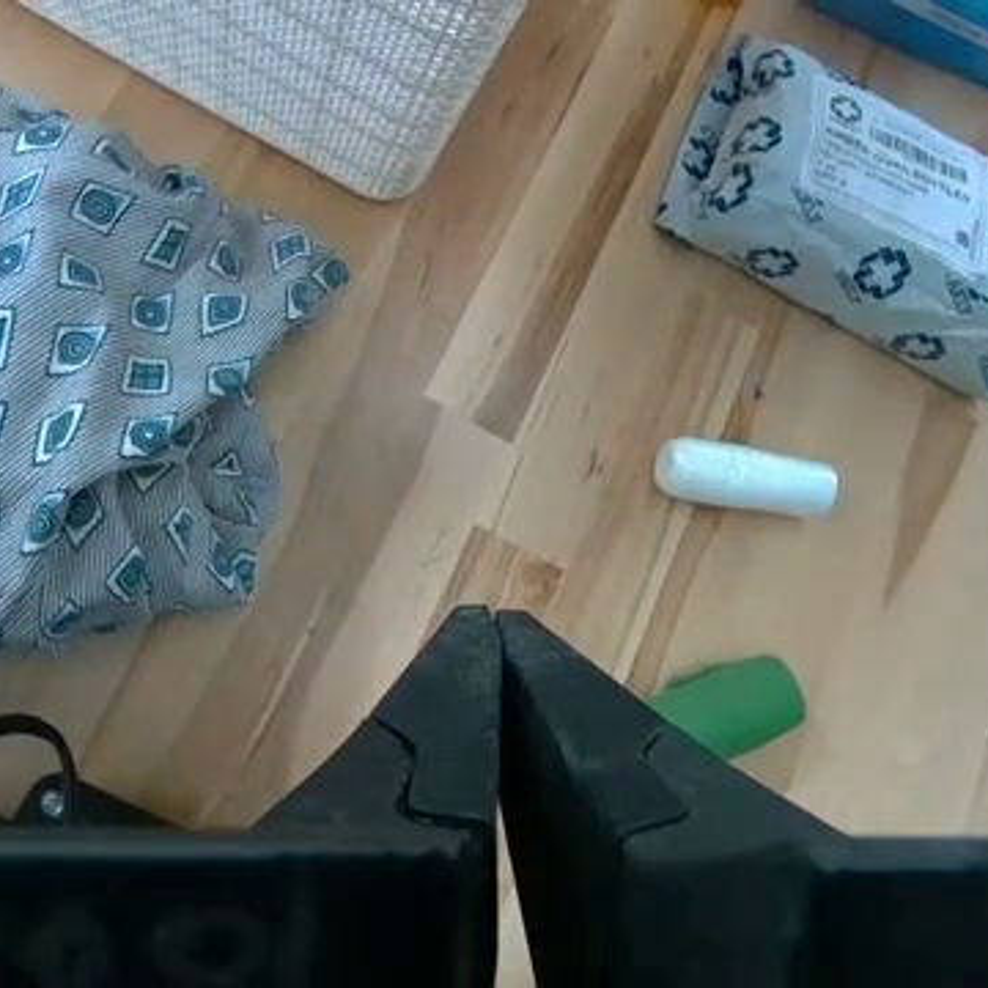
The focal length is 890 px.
Question: Along the image's horizontal axis, which side of the white tube do the jaws fall on?
[A] left [B] right
Answer: A

Question: For the gripper to line itself up with the wipes pack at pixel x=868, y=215, does it need to move left or right?
[A] left [B] right
Answer: B

Question: In the picture, does the path from the white tube to the wipes pack go down or up?
[A] up [B] down
Answer: A

Question: Moving the gripper 20 centimetres ahead, are its fingertips carried past the wipes pack?
[A] Yes [B] No
Answer: B

